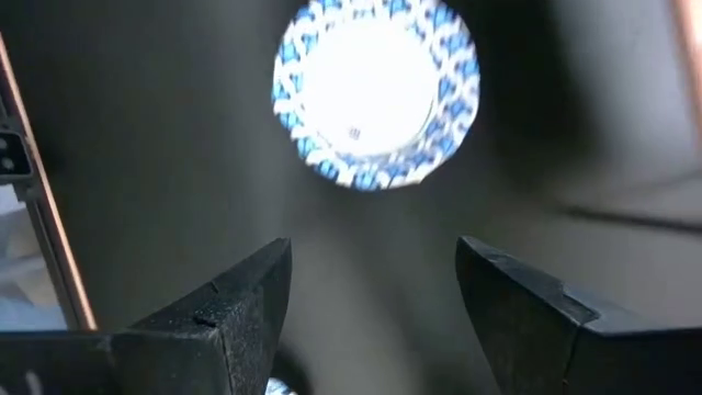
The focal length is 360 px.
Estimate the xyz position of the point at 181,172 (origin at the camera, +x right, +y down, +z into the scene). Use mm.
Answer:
(-166, -23, 353)

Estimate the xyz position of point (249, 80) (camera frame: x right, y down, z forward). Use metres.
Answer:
(-0.098, -0.114, 0.353)

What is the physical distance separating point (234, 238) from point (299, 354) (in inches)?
5.48

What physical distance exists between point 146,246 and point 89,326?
0.10m

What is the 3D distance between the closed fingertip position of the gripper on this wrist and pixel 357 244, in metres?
0.26

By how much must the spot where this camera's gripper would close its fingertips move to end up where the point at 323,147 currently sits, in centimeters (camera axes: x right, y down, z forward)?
(-3.4, -6.3, 21.9)

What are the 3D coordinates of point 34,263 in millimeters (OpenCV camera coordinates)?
(-305, 66, 343)

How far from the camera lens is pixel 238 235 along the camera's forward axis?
36.0 centimetres

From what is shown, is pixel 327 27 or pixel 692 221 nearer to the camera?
pixel 327 27

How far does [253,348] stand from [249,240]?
29.7 centimetres

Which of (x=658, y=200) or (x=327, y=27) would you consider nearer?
(x=327, y=27)

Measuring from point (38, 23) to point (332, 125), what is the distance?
29.6 centimetres

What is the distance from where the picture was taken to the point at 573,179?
38.0cm

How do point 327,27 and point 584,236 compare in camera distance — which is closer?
point 327,27

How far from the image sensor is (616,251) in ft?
1.27

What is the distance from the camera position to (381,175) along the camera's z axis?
0.32 meters

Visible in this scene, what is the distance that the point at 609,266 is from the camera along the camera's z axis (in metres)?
0.39

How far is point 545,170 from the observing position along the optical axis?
1.239ft

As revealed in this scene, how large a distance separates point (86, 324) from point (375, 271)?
295 mm

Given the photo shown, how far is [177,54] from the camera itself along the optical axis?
347mm

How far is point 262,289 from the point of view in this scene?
78 millimetres

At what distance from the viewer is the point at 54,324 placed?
34.9 centimetres

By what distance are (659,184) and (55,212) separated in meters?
0.63

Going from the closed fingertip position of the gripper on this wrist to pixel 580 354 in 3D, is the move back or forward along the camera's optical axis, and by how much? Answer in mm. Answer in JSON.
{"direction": "back", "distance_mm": 51}

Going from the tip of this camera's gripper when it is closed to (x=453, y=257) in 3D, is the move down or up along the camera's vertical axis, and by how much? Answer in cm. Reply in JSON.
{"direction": "down", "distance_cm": 4.6}
